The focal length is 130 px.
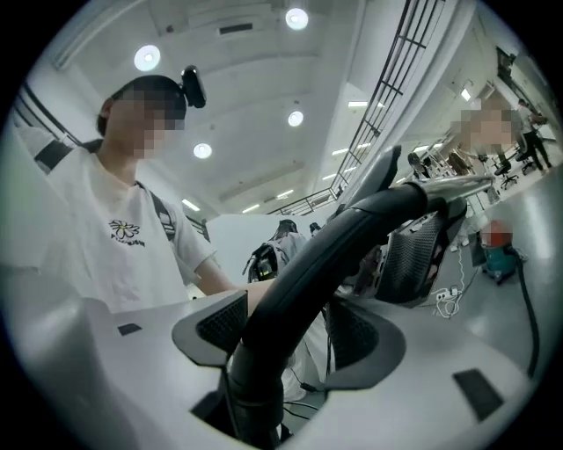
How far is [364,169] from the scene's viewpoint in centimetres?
371.7

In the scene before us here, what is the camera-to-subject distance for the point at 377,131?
2.800 m

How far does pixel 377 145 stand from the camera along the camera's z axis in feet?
9.229

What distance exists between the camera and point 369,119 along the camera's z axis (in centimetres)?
277.2

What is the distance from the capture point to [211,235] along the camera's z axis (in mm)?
4143

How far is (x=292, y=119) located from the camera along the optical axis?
346.7cm
